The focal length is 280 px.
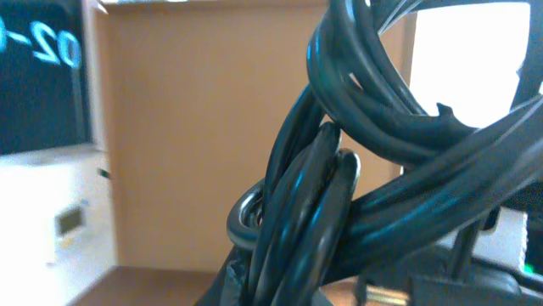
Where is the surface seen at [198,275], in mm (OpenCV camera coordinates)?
(-225, 376, 845)

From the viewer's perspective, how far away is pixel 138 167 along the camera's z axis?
0.844 m

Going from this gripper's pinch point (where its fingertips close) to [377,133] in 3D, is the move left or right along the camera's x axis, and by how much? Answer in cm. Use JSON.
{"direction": "right", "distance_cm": 3.1}

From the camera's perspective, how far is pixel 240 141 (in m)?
0.795

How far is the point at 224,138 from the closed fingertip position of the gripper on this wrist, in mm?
721

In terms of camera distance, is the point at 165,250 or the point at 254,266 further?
the point at 165,250

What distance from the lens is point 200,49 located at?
766mm

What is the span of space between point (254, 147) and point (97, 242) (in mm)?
538

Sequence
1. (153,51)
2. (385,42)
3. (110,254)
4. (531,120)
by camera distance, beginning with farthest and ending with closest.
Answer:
(110,254)
(153,51)
(385,42)
(531,120)

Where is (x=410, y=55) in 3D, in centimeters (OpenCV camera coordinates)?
(35.5, -25.1, 70.2)

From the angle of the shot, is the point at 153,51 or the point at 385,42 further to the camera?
the point at 153,51

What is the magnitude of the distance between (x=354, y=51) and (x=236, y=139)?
72.7 centimetres

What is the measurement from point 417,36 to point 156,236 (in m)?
0.942

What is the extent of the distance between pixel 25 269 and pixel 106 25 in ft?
2.131

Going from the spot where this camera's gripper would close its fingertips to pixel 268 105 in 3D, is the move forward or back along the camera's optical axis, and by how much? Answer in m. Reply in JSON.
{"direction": "forward", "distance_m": 0.675}

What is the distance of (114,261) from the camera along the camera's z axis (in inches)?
34.47

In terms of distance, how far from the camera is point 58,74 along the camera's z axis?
2.331 ft

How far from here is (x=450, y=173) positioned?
6.4cm

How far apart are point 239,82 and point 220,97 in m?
0.071

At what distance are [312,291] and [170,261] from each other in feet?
3.078

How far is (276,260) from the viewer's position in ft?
0.218

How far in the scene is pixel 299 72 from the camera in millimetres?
746

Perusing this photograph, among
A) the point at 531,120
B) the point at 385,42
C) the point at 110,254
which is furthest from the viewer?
the point at 110,254

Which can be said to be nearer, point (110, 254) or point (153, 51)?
point (153, 51)

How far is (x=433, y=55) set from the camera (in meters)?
0.770

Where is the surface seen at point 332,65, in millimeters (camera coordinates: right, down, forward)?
(18, -27, 83)

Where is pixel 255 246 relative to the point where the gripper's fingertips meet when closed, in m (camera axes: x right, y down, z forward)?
(-0.003, -0.009, -0.022)
